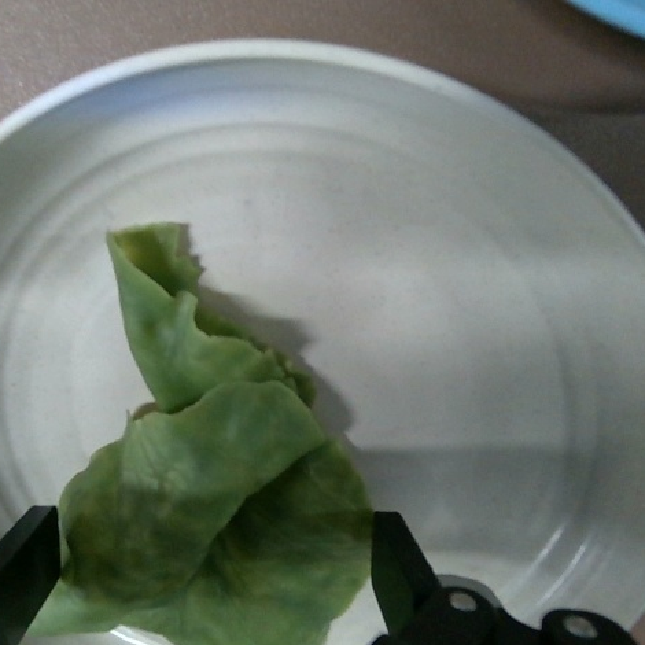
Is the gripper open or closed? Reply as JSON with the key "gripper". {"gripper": "open"}
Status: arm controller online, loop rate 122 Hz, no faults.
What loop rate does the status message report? The reported loop rate is 122 Hz.
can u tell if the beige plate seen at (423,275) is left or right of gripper right
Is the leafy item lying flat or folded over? Folded over
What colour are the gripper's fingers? Black
